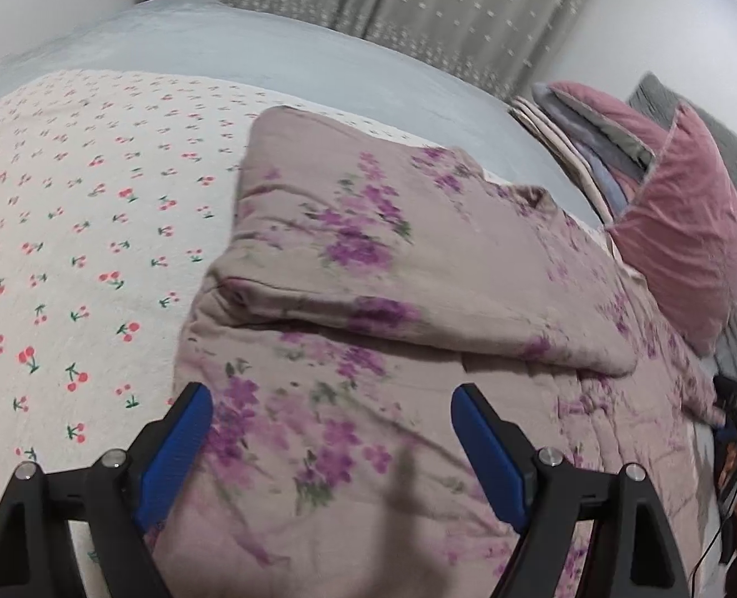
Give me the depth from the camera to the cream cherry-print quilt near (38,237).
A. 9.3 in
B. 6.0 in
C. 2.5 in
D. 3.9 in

B. 6.0 in

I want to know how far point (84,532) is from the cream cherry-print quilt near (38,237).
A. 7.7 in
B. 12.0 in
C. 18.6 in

A. 7.7 in

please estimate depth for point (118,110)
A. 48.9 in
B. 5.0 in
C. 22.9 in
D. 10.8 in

D. 10.8 in

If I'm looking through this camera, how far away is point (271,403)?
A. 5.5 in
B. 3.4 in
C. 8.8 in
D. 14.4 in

A. 5.5 in

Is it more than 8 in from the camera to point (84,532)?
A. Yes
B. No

B. No

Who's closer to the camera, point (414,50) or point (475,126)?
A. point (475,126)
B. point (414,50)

A. point (475,126)

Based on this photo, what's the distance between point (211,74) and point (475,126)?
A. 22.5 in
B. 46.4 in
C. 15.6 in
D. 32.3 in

A. 22.5 in

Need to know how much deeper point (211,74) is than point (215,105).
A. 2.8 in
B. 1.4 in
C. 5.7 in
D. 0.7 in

A. 2.8 in

